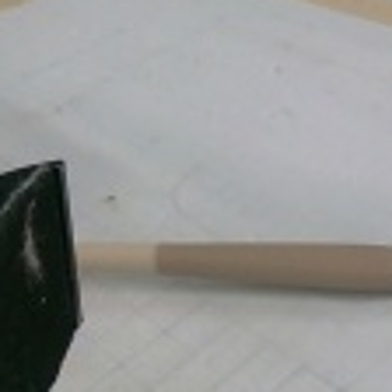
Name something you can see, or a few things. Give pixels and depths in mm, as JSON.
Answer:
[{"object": "spatula", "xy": [246, 267], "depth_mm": 328}]

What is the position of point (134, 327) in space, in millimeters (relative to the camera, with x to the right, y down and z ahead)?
(-25, 56, 335)

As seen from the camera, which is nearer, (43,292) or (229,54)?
(43,292)

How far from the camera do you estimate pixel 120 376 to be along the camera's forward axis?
0.314 metres

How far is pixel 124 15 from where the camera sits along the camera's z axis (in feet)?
2.020

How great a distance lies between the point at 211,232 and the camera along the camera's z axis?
1.236ft

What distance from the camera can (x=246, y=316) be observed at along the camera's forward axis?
32.8cm

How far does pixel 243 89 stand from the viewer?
488mm

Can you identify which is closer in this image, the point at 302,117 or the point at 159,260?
the point at 159,260

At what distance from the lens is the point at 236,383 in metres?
0.300

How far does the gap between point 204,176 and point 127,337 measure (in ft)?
0.380

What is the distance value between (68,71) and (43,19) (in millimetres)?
105

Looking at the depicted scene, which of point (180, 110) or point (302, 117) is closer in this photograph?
point (302, 117)

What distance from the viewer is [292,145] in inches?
16.80

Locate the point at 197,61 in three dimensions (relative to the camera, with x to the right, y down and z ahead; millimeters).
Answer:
(2, -93, 528)

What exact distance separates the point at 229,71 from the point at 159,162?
109mm

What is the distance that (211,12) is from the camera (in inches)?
23.39

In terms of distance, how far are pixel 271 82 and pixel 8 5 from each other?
0.293 meters
